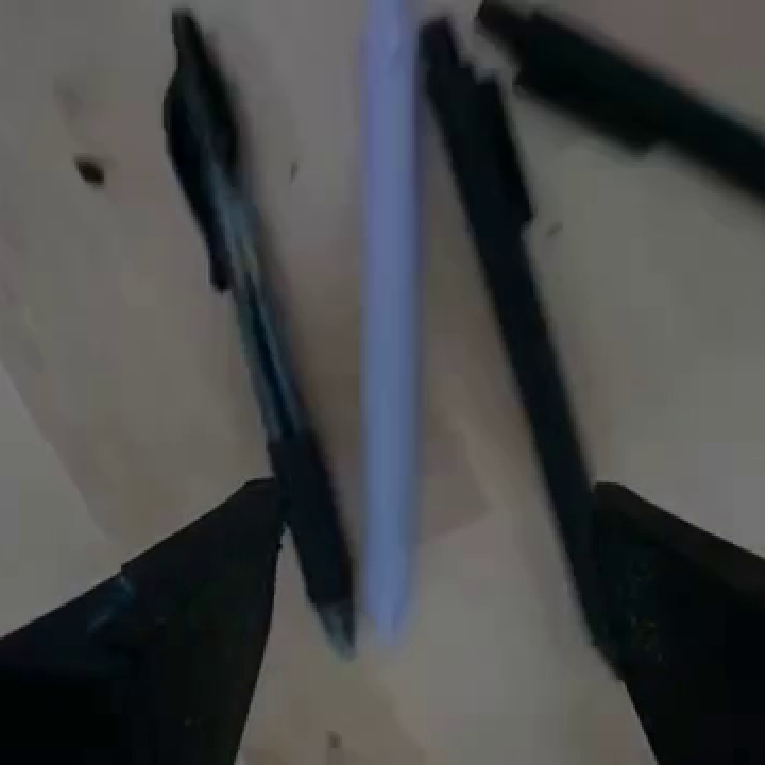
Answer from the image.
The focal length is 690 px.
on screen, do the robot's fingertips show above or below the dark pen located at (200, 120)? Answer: below
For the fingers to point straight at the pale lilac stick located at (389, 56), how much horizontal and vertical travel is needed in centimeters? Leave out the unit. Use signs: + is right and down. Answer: (-0.5, -6.9)
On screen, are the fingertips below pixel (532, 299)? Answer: yes
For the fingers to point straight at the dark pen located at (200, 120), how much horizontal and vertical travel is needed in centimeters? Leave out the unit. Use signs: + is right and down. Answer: (-4.5, -5.7)
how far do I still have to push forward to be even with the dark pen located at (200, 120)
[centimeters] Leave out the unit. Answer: 5.9
